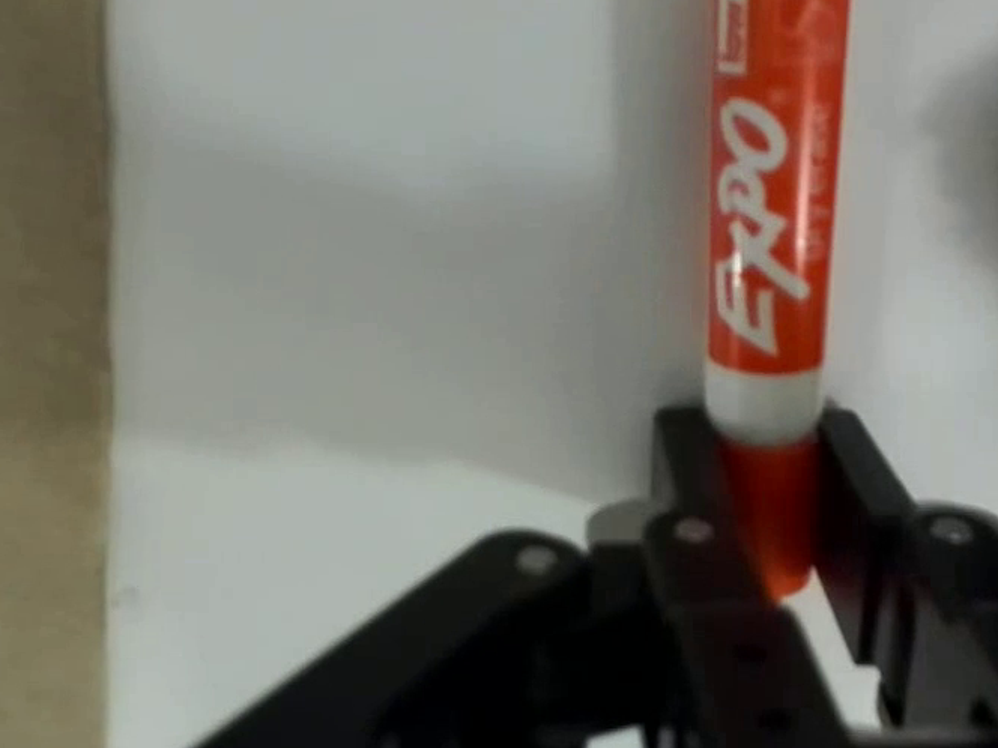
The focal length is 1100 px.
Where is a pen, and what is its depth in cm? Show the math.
Location: (779, 120)
Opposite edges: (710, 202), (836, 209)
Span in pixels = √((836 - 710)² + (209 - 202)²) = 126 px
Real span ≈ 1.6 cm
Depth = focal length × real span / span in pixels = 1100 × 1.6 / 126 = 14.0 cm
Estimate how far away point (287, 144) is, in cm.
15.6
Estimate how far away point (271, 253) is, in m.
0.162
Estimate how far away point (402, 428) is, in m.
0.172
